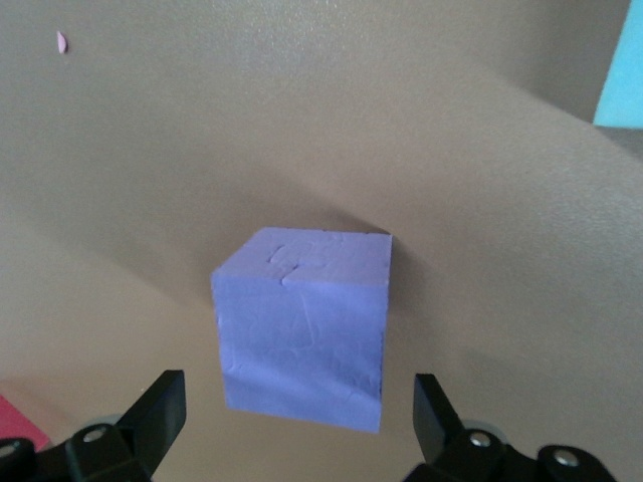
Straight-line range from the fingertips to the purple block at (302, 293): 5.6cm.
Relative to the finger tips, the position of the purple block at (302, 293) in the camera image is higher.
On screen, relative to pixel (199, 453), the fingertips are higher.
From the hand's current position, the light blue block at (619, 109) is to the right.
